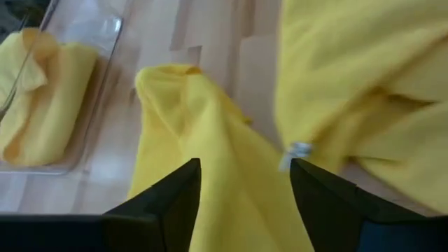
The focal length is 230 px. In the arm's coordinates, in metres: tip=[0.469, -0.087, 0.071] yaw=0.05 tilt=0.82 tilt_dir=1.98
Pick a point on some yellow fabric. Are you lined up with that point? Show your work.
Yellow fabric: pixel (194, 127)
Going straight down, the gripper lands at: (269, 184)
Error right in the picture ≈ -0.052 m
Error up in the picture ≈ 0.046 m
Picture right, in the arm's axes = (cos(yaw), sin(yaw)) = (cos(0.05), sin(0.05)) = (0.999, 0.050)
Picture up, in the arm's axes = (-sin(yaw), cos(yaw)) = (-0.050, 0.999)
Move = error right · picture right + error up · picture up = -0.052 · (0.999, 0.050) + 0.046 · (-0.050, 0.999) = (-0.054, 0.043) m
Goal = tip + move = (0.469, -0.087) + (-0.054, 0.043) = (0.415, -0.044) m
Length of the move = √((-0.054)² + 0.043²) = 0.069 m
Lined up (within 0.02 m)? 0.069 ≥ 0.02, so no
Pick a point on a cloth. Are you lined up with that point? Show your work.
Cloth: pixel (38, 122)
Going straight down, the gripper lands at: (269, 184)
Error right in the picture ≈ -0.251 m
Error up in the picture ≈ 0.081 m
Picture right, in the arm's axes = (cos(yaw), sin(yaw)) = (cos(0.05), sin(0.05)) = (0.999, 0.050)
Picture up, in the arm's axes = (-sin(yaw), cos(yaw)) = (-0.050, 0.999)
Move = error right · picture right + error up · picture up = -0.251 · (0.999, 0.050) + 0.081 · (-0.050, 0.999) = (-0.255, 0.068) m
Goal = tip + move = (0.469, -0.087) + (-0.255, 0.068) = (0.214, -0.019) m
Length of the move = √((-0.255)² + 0.068²) = 0.264 m
Lined up (within 0.02 m)? 0.264 ≥ 0.02, so no
